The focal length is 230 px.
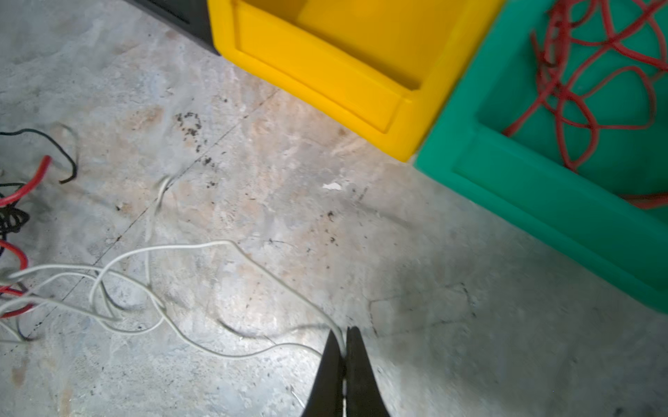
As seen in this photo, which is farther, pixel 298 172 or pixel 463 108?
pixel 298 172

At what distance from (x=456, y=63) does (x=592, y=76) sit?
11.3 centimetres

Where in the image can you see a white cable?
(202, 245)

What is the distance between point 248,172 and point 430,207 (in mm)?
115

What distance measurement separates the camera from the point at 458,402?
0.407 feet

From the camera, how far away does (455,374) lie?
0.13 meters

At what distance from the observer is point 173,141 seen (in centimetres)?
16.0

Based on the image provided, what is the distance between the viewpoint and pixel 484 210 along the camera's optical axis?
0.437ft

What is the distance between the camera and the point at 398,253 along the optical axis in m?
0.14

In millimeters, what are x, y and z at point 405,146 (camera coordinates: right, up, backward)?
(28, 25, -106)

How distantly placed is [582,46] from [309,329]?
0.22 m

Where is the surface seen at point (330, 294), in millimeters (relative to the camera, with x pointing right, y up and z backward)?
(-8, -49, -137)

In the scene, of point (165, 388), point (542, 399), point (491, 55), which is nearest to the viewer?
point (491, 55)

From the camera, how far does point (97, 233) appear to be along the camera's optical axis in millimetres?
158

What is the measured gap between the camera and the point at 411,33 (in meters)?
0.15

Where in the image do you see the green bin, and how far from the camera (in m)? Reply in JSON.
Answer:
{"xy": [506, 173], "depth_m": 0.094}

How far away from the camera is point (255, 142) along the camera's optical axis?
0.15 metres

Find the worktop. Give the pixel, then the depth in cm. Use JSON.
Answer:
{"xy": [253, 188], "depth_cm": 15.0}

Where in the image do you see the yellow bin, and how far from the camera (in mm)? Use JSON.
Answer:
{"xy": [325, 82], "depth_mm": 111}

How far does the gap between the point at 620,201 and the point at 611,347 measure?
8.5 centimetres

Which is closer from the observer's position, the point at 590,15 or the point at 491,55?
the point at 491,55
